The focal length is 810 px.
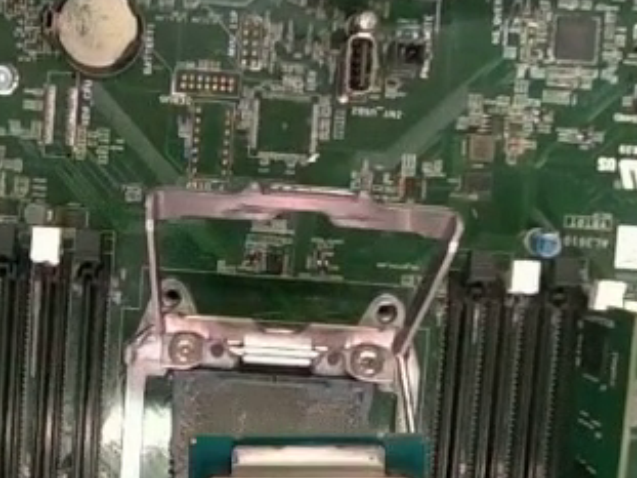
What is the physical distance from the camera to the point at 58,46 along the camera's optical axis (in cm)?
20.0

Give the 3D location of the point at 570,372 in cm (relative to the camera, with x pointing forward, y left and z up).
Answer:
(21.5, -6.5, -3.5)

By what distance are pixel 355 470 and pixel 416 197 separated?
87 mm

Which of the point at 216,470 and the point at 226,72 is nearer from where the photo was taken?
the point at 216,470

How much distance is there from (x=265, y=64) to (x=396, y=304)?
0.071 meters

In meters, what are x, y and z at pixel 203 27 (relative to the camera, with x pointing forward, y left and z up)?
(0.207, 0.030, 0.054)

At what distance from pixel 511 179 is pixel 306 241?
56 mm

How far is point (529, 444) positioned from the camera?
0.217 metres

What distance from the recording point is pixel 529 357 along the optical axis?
0.706ft

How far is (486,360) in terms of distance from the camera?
0.706ft

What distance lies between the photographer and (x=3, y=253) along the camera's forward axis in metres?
0.187

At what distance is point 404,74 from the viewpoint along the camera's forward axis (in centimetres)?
21.3

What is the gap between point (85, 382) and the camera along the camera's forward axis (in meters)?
0.207

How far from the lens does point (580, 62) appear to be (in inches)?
8.57

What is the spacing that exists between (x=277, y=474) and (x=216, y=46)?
4.41 inches

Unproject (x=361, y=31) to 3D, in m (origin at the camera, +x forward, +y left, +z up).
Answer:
(0.198, -0.010, 0.050)

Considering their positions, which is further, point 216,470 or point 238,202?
point 238,202

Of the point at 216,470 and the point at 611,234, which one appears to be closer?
the point at 216,470

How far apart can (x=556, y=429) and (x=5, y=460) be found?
0.475 ft

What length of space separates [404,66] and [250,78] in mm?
40

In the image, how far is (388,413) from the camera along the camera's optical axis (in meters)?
0.216
